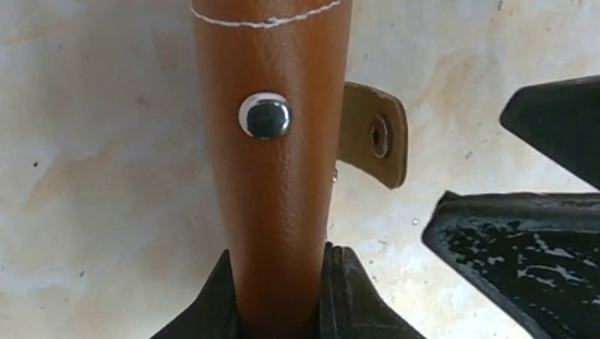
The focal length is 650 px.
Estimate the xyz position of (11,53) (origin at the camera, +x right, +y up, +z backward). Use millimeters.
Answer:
(-59, 24, -131)

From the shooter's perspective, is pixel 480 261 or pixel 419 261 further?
pixel 419 261

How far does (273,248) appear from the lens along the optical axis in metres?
0.094

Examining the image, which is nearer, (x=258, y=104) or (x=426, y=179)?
(x=258, y=104)

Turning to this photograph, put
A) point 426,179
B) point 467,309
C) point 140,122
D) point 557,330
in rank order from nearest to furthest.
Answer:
point 557,330
point 140,122
point 426,179
point 467,309

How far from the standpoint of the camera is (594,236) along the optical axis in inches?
4.49

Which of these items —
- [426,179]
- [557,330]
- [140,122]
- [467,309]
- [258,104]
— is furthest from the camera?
[467,309]

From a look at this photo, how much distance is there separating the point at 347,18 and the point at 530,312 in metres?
0.075

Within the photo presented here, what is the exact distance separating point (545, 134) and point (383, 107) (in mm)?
57

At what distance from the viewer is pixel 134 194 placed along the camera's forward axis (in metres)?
0.156

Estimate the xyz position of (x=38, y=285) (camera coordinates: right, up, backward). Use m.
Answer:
(-0.061, -0.027, -0.149)

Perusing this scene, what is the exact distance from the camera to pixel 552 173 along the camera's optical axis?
24.5 cm

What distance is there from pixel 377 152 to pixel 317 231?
5.6 cm

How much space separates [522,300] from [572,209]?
0.078 ft

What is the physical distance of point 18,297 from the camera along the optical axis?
0.148m

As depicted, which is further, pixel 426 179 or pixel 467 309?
pixel 467 309

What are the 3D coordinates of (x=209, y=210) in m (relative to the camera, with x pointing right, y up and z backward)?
(-0.024, -0.011, -0.168)

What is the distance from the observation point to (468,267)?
0.133 m

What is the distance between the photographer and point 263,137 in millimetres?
86

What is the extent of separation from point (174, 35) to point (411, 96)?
0.077 m

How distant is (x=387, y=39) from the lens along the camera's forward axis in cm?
18.3

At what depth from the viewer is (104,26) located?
0.459ft
